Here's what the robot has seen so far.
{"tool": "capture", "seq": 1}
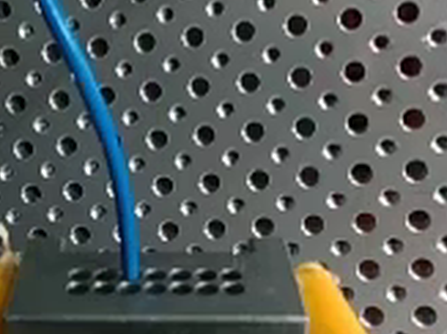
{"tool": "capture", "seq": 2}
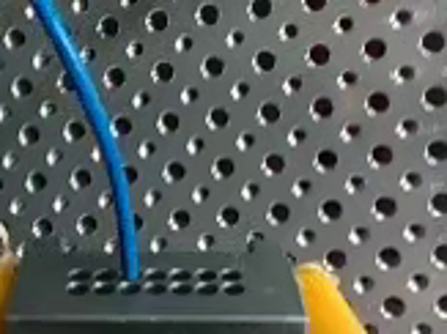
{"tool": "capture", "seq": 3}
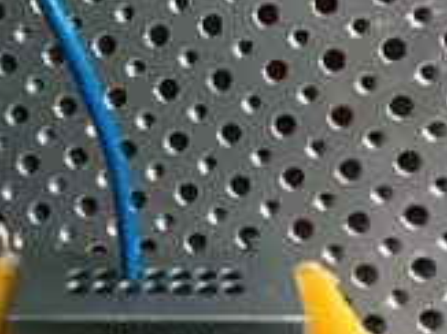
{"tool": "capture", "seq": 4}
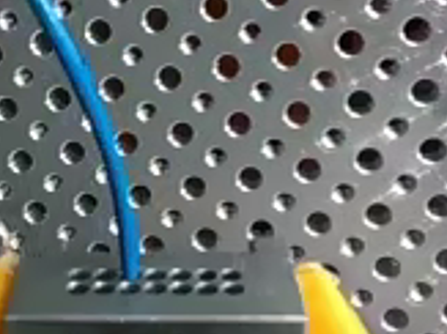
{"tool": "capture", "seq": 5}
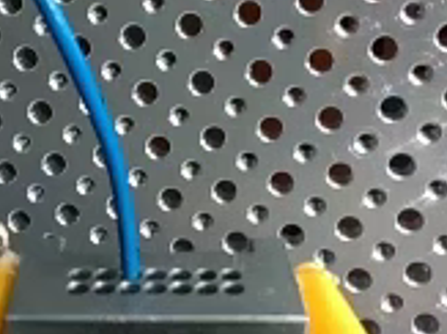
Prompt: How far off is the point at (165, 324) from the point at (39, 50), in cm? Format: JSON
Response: {"answer_cm": 20.0}

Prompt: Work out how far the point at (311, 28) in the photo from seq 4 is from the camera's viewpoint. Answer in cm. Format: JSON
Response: {"answer_cm": 27.1}

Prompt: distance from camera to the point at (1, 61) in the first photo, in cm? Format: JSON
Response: {"answer_cm": 34.2}

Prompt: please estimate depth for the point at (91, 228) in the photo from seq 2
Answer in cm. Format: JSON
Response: {"answer_cm": 34.7}

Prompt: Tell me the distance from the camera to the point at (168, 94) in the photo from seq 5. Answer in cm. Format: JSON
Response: {"answer_cm": 28.6}

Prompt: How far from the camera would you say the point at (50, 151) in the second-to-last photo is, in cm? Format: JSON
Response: {"answer_cm": 29.1}

